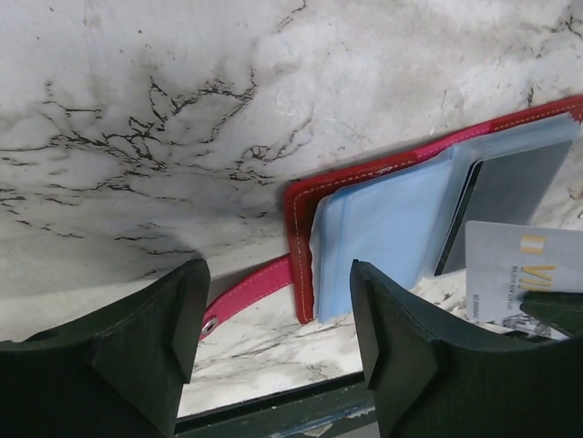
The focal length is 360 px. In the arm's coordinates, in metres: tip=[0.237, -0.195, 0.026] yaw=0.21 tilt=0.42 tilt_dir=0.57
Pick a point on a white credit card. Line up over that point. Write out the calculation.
White credit card: pixel (513, 260)
Spot straight below the gripper: (267, 246)
Gap right in the image ≈ 0.102 m
Gap up in the image ≈ -0.006 m
Image right, in the arm's axes = (cos(yaw), sin(yaw)) = (cos(0.21), sin(0.21)) = (0.978, 0.208)
Image up, in the arm's axes = (-sin(yaw), cos(yaw)) = (-0.208, 0.978)
Move = gap right × image right + gap up × image up = 0.102 × (0.978, 0.208) + (-0.006) × (-0.208, 0.978) = (0.101, 0.015) m
Target = tip + move = (0.237, -0.195) + (0.101, 0.015) = (0.338, -0.180) m
Length of the move = √(0.101² + 0.015²) = 0.102 m
Lined up to begin with (within 0.02 m)? 0.102 ≥ 0.02, so no
